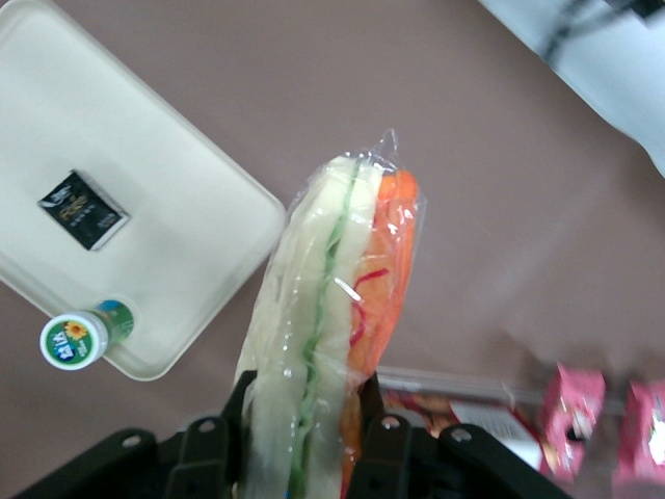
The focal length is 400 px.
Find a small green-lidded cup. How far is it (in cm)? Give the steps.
Location: (75, 343)
Edges: (79, 311), (95, 361)
Apparent span = √((95 - 79)² + (361 - 311)²) = 52 px
True span ≈ 5.1 cm
Depth = focal length · true span / apparent span = 400 · 5.1 / 52 = 39.2 cm
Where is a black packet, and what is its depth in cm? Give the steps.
Location: (83, 211)
Edges: (58, 185), (109, 237)
Apparent span = √((109 - 58)² + (237 - 185)²) = 73 px
True span ≈ 7.5 cm
Depth = focal length · true span / apparent span = 400 · 7.5 / 73 = 41.1 cm
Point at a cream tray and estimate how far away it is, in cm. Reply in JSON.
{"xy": [178, 261], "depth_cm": 46.1}
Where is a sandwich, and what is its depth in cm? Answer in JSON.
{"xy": [330, 312], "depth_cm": 14.1}
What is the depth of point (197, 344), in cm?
47.1
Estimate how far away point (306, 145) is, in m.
0.47
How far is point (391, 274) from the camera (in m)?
0.15
